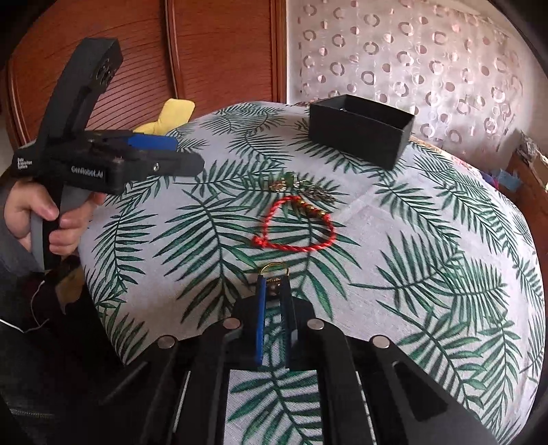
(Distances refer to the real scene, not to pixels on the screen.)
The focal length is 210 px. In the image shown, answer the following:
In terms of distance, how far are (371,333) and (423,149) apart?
0.341m

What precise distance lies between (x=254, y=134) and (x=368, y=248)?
0.243m

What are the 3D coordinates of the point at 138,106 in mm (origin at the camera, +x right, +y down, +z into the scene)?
(-557, -517, 623)

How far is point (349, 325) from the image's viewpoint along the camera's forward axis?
0.371ft

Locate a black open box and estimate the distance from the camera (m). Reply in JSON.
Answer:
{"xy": [355, 136], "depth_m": 0.227}

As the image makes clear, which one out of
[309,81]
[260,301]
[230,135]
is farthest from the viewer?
[309,81]

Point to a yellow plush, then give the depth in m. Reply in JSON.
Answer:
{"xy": [175, 110], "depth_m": 0.531}

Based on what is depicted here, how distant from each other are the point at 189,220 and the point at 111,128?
0.801 meters

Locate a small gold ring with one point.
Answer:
[274, 264]

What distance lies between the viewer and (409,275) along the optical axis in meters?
0.132

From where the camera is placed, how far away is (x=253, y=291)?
13.2 centimetres

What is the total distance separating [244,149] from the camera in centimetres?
26.5

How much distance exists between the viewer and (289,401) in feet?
0.279

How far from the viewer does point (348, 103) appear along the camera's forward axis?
11.86 inches

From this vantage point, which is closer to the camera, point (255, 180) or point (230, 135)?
point (255, 180)

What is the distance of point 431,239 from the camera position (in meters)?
0.152

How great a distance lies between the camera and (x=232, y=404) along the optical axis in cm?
8.3

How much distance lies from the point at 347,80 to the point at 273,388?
2285mm

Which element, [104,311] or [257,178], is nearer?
[104,311]

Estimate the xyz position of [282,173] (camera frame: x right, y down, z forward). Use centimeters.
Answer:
(1.0, -6.2, 22.0)

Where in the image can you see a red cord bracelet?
(291, 246)
